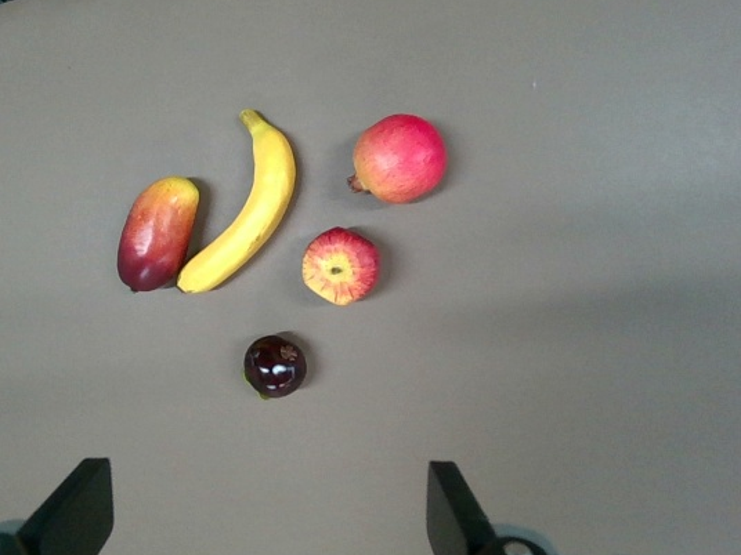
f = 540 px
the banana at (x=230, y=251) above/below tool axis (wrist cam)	up by 6.4 cm
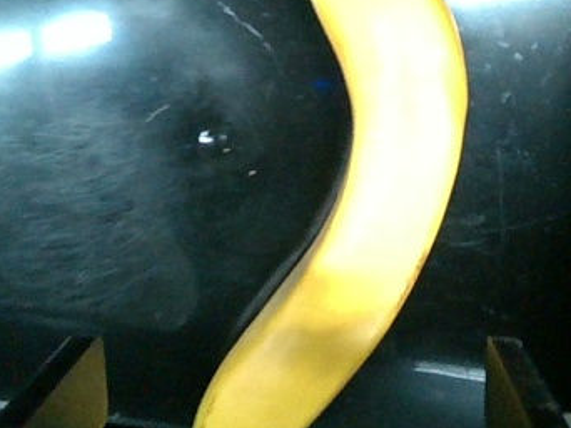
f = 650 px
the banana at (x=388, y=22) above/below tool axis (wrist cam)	up by 9.1 cm
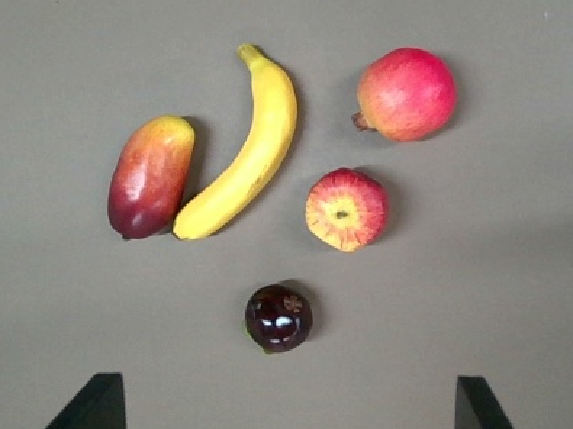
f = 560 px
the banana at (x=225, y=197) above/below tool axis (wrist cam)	up by 2.8 cm
